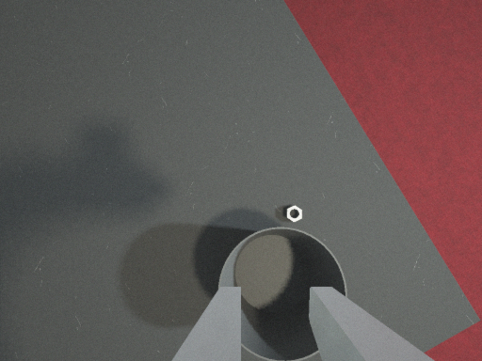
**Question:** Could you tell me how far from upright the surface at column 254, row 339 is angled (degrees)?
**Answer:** 5 deg

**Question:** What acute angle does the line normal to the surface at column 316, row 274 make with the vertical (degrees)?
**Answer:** 79 deg

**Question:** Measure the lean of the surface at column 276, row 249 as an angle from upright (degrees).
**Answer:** 90 deg

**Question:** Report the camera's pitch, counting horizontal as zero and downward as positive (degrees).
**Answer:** 81 deg

